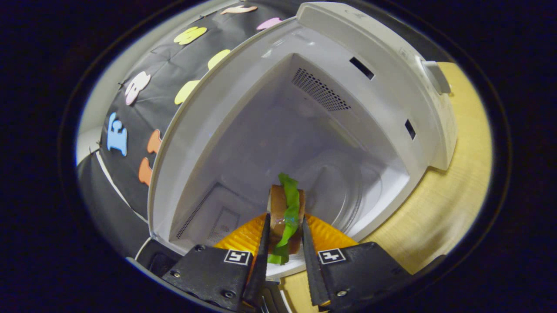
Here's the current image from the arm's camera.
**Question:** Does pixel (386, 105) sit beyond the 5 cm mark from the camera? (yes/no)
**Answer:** Yes

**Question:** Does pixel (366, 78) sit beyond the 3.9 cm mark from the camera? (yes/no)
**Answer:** Yes

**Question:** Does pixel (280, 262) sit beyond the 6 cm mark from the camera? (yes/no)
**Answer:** Yes

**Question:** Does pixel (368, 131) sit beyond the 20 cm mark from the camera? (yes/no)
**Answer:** No

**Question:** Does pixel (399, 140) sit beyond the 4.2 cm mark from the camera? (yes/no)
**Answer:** Yes

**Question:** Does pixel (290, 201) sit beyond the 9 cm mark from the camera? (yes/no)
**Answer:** Yes

